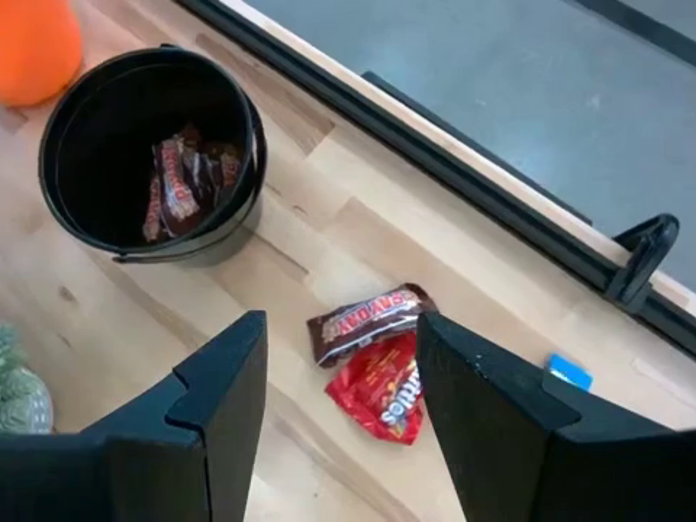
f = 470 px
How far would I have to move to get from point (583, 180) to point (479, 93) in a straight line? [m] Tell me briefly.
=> A straight line from point (583, 180) to point (479, 93) would be 0.4 m long.
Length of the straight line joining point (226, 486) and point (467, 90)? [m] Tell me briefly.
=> A straight line from point (226, 486) to point (467, 90) would be 1.4 m long.
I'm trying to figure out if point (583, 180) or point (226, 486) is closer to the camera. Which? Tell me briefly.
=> Between point (226, 486) and point (583, 180), the nearer to the camera turns out to be point (226, 486).
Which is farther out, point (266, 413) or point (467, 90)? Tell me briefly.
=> Looking at point (266, 413) and point (467, 90), the one further back is point (467, 90).
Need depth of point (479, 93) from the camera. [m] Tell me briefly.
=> Relative to the camera, point (479, 93) sits at a depth of 1.4 m.
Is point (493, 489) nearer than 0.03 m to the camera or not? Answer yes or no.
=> No
